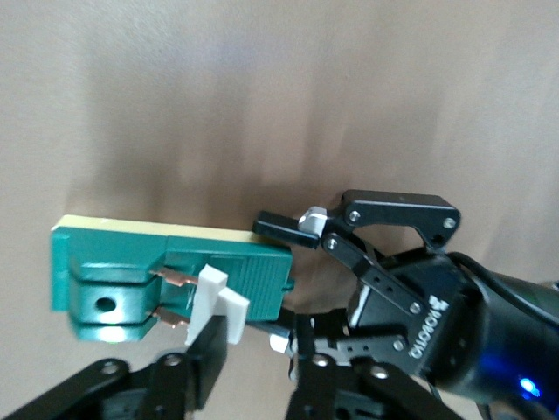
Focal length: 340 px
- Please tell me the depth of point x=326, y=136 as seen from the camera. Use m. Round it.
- roughly 0.19 meters
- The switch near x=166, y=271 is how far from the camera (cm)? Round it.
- roughly 16 centimeters
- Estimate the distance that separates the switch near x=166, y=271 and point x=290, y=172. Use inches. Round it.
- roughly 3 inches
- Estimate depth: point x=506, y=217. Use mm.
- roughly 252 millimeters
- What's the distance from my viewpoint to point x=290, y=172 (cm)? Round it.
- roughly 20 centimeters
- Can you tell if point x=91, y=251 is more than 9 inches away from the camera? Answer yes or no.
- no
